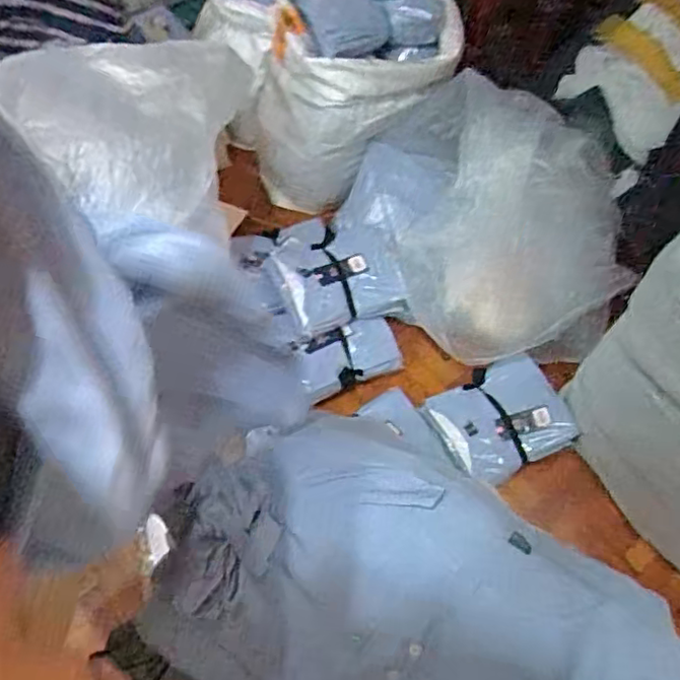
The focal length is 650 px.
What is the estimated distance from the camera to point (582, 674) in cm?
60.5

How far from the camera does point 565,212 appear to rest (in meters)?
1.271

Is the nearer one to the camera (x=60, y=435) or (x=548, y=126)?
(x=60, y=435)

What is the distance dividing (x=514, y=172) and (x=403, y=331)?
1.319 ft

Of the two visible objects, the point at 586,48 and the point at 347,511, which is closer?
the point at 347,511

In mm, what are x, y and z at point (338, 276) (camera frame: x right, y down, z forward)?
(-3, -133, 1366)

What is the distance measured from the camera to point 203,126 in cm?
108.7

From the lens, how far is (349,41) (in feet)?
4.392

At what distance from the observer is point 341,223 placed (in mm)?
1430

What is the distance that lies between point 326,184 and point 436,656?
115.6cm

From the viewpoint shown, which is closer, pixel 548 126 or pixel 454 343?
pixel 548 126

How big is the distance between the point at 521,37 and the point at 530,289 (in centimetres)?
87.3

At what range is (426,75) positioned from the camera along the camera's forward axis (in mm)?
1294

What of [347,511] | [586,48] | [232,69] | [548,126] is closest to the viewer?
[347,511]

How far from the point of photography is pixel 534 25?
174.9cm

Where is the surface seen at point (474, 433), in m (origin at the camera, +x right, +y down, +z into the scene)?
(0.268, 0.187, 1.293)

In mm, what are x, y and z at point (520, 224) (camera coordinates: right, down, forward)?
(364, -233, 1311)

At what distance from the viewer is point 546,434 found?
1.295 metres

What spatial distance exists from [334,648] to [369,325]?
0.838m

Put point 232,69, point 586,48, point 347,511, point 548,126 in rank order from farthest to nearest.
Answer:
1. point 586,48
2. point 548,126
3. point 232,69
4. point 347,511

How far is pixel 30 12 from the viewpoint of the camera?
1.190 m

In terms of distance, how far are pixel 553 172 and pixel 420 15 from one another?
0.414m

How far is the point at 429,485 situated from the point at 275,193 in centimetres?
108.1
